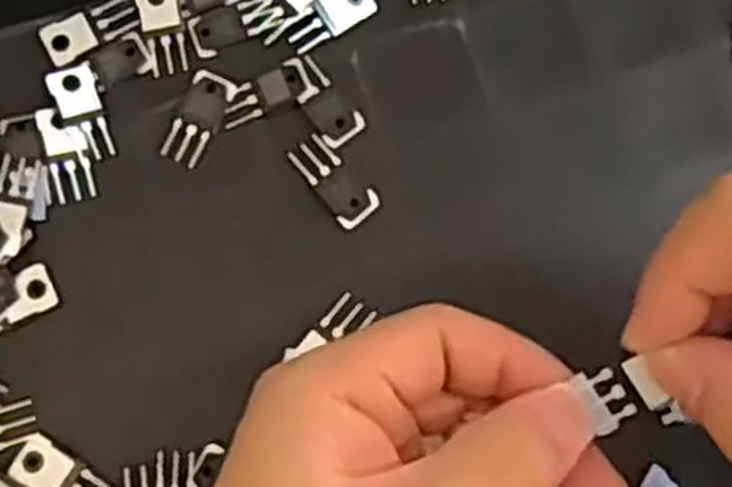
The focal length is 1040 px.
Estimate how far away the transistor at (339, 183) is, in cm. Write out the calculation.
Edge pixels: (303, 141), (367, 221)
Real size ≈ 3.6 cm
Apparent size = √((367 - 303)² + (221 - 141)²) = 102 px
Distance = focal length · real size / apparent size = 1040 · 3.6 / 102 = 36.7 cm
